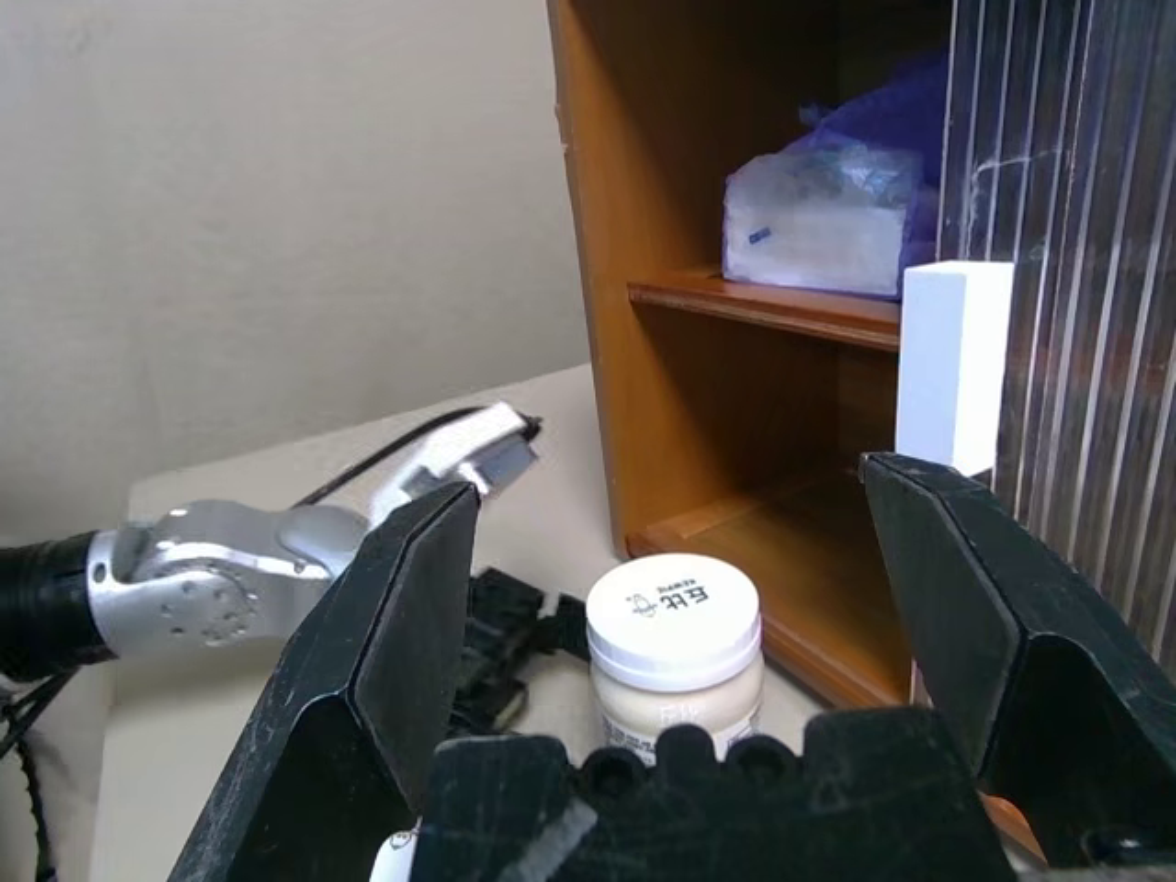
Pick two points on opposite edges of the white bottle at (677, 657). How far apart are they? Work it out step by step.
True span ≈ 4.9 cm
Edge pixels: (592, 664), (759, 651)
Span in pixels = √((759 − 592)² + (664 − 651)²) = 168 px
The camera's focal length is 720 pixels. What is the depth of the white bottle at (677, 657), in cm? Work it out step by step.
Depth = focal length × true span ÷ span in pixels = 720 × 4.9 ÷ 168 = 21.0 cm
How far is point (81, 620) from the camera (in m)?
0.28
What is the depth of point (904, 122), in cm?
26.9
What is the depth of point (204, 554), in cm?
28.4
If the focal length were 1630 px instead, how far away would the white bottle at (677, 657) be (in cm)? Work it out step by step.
Depth = focal length × true span ÷ span in pixels = 1630 × 4.9 ÷ 168 = 47.5 cm
